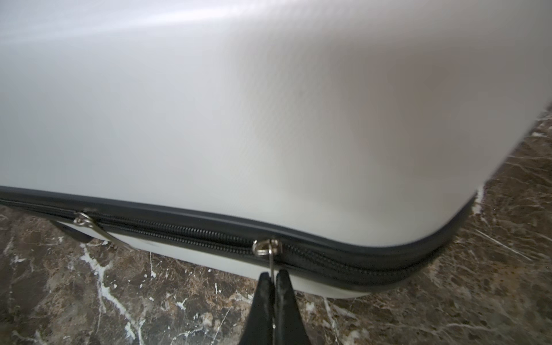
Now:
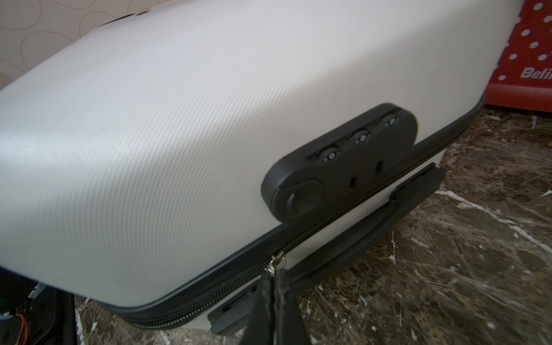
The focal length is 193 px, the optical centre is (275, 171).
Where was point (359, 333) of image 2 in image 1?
[199, 277]
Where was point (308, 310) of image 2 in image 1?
[166, 275]
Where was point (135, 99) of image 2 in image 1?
out of view
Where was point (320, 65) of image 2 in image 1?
out of view
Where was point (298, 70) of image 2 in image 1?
out of view
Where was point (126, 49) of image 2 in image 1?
out of view
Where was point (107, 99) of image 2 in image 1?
out of view
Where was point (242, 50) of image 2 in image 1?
out of view
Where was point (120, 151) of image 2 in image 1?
out of view
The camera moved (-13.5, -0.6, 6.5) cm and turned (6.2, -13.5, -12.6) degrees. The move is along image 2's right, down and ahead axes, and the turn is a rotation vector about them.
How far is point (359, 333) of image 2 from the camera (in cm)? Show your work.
Same point in image 1: (199, 277)
Lens distortion: small, but non-square pixels can throw off triangulation
Depth by eye ≈ 16.8 cm
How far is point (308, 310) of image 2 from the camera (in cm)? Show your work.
Same point in image 1: (166, 275)
Lens distortion: small, but non-square pixels can throw off triangulation
Depth by eye ≈ 18.7 cm
